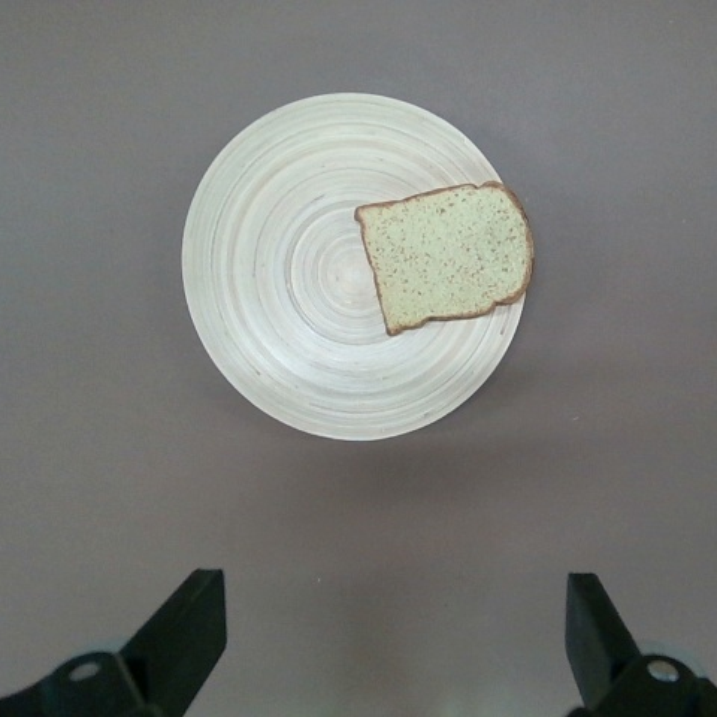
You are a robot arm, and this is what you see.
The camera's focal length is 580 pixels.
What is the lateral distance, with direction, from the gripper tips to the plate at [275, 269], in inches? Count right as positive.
-5.3

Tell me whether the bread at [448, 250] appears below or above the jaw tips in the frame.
above

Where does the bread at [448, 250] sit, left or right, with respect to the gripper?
right

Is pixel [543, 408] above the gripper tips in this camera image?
yes

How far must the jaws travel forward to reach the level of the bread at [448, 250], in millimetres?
341

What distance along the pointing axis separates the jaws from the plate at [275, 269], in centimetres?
37.4

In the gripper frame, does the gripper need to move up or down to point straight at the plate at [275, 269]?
up

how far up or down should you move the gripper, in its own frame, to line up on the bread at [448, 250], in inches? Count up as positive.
5.1

